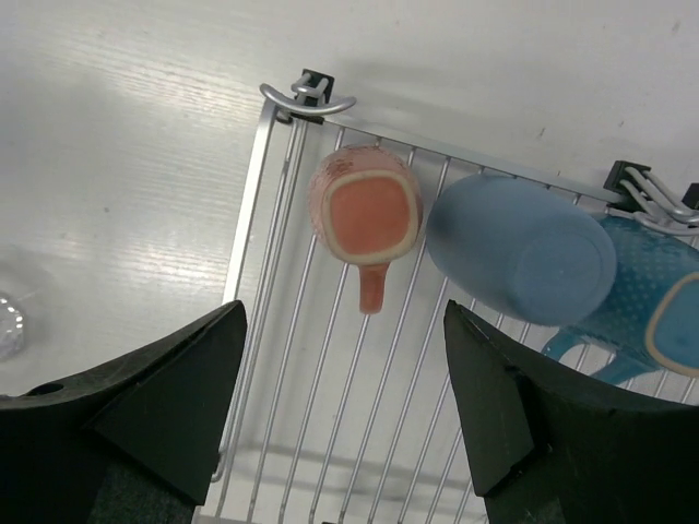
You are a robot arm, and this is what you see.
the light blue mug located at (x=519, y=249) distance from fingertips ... 88 millimeters
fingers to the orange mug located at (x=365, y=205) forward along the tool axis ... 60 millimeters
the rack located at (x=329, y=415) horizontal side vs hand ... left
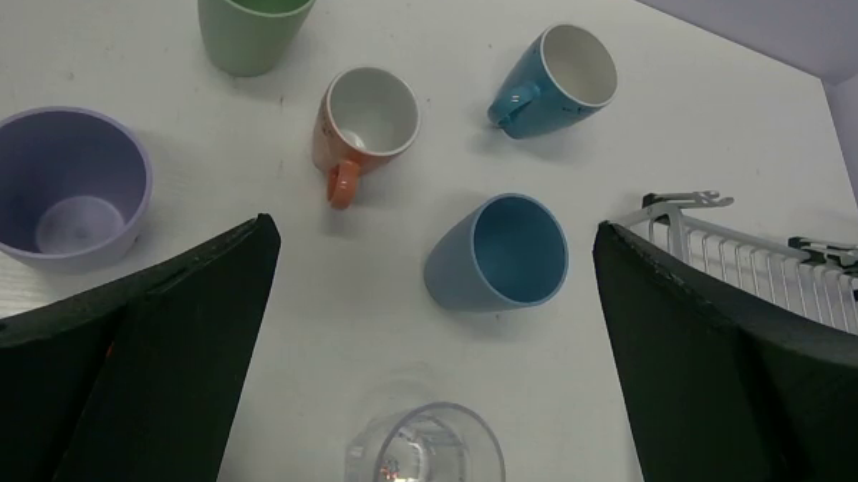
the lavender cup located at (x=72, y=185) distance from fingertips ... 303 millimeters
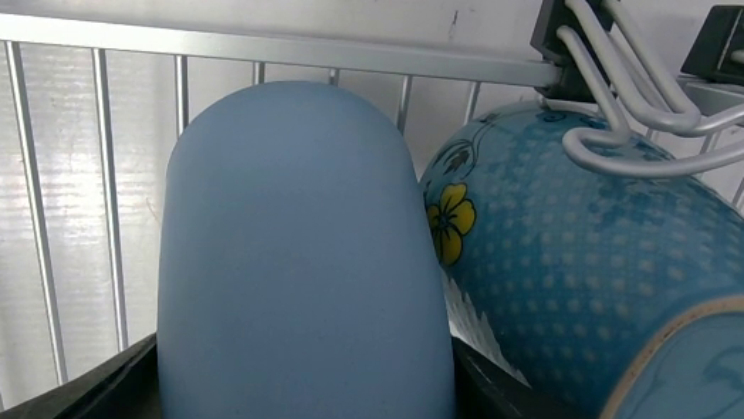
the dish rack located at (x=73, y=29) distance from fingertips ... 99 millimeters
